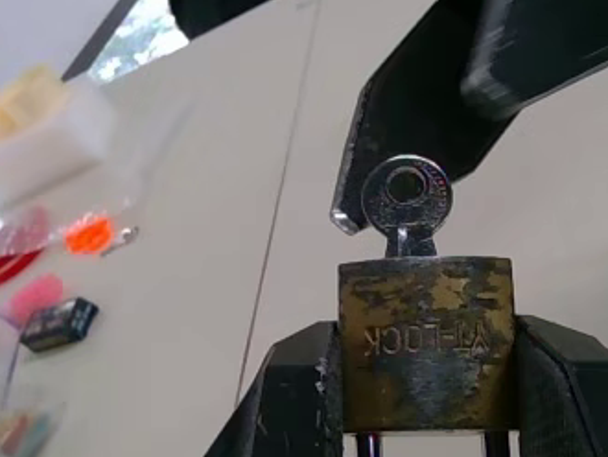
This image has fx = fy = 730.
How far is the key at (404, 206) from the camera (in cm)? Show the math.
Actual span ≈ 1.3 cm
Endpoints: (363, 206), (450, 206)
Span in the image = 450 − 363 = 87 px
Depth = focal length × actual span ÷ span in the image = 730 × 1.3 ÷ 87 = 10.9 cm
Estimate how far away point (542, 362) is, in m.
0.082
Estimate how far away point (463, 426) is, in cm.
9.3
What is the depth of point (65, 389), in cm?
39.9
